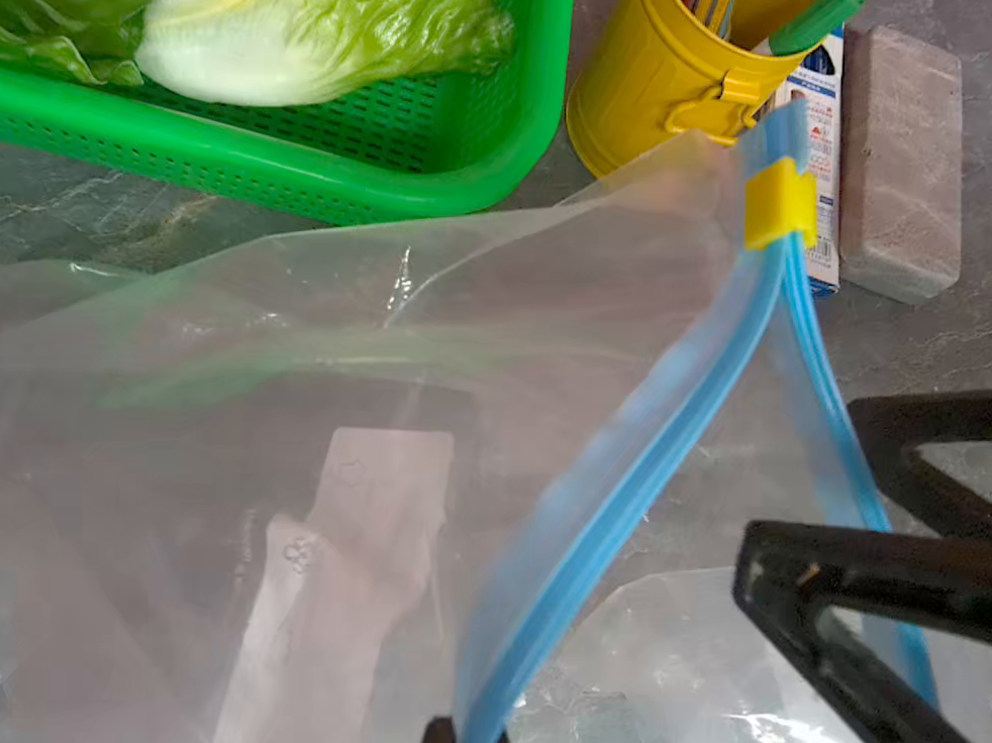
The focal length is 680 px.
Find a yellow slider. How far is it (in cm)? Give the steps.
Pixel: (778, 205)
Edge pixels: (781, 160), (781, 238)
Size in pixels = 238 − 160 = 78 px
Real size ≈ 1.2 cm
Distance = focal length × real size / size in pixels = 680 × 1.2 / 78 = 10.5 cm
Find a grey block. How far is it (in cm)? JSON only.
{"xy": [902, 163], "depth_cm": 40.2}
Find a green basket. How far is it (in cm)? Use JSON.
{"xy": [132, 137], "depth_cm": 24.5}
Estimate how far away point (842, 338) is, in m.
0.401
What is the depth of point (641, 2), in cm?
31.1
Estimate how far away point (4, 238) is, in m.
0.319
